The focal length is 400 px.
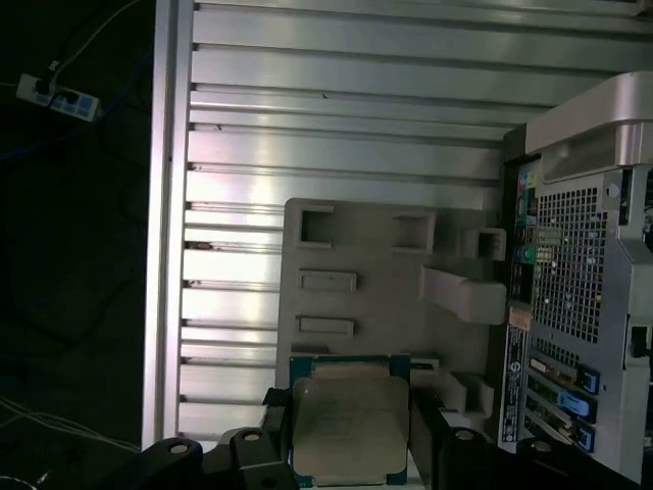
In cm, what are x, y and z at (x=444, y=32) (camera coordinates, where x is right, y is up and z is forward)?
(11.9, 21.9, 40.2)

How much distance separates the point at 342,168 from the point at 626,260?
0.249 meters

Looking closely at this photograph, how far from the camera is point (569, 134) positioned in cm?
29.4

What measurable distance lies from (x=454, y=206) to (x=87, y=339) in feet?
3.930

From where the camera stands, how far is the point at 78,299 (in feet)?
3.895

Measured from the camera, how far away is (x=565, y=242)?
0.320m

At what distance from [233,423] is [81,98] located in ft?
3.703

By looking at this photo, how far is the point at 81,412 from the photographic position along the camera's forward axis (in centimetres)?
121.7

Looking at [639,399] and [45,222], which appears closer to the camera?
[639,399]

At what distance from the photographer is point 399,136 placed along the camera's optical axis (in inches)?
16.04

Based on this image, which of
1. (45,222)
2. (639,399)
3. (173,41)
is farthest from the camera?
(45,222)

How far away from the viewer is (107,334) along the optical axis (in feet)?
3.934

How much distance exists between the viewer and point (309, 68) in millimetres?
401

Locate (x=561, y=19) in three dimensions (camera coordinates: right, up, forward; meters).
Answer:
(0.238, 0.233, 0.404)

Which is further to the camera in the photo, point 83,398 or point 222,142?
point 83,398

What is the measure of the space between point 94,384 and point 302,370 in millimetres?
1325

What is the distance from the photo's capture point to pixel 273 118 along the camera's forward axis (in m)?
0.402

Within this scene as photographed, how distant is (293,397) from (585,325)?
0.822ft

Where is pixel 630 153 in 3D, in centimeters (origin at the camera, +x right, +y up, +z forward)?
(19.3, 6.1, 25.3)

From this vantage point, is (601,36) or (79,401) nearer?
(601,36)

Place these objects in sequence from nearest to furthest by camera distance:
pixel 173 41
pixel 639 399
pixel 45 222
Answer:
pixel 639 399, pixel 173 41, pixel 45 222

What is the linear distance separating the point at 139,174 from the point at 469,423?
1.104m

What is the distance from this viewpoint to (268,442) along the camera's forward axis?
104 millimetres
